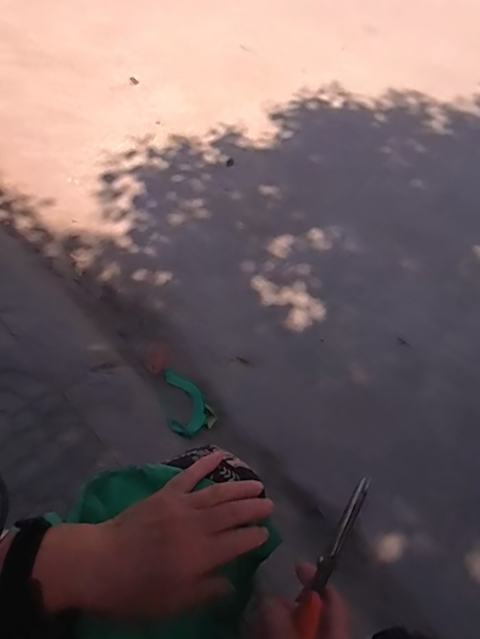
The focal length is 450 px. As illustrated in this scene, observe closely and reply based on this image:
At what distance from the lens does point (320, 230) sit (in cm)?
140.9

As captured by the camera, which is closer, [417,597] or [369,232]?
[417,597]

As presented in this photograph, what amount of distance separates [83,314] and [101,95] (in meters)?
0.987

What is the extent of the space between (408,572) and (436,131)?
4.966ft

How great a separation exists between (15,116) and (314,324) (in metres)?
1.294

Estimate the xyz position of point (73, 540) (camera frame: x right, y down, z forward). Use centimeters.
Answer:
(-13.1, 17.4, 35.0)

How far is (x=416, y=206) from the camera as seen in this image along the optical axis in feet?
4.968

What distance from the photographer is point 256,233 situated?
1.376 metres

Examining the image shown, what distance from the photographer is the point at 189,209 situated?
4.635 ft

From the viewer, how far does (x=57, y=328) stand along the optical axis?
1.108 meters

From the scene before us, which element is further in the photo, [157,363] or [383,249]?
[383,249]

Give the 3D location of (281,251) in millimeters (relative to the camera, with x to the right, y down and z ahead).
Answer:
(125, -205, 1353)

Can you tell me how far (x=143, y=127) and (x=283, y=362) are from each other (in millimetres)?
1027

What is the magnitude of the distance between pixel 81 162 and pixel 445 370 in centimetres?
129.1

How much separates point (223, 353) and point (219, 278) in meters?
0.235

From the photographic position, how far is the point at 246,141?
5.300 feet

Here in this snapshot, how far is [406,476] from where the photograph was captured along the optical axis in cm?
101.3

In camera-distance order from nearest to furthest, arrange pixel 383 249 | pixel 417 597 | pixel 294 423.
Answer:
1. pixel 417 597
2. pixel 294 423
3. pixel 383 249

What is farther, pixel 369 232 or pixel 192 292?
pixel 369 232

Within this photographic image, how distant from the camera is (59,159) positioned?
1.490 metres

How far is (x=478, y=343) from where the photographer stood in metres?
1.237

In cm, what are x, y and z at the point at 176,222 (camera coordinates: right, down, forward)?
(-19.7, -30.1, 138.6)

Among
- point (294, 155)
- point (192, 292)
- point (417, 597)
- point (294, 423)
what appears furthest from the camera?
point (294, 155)
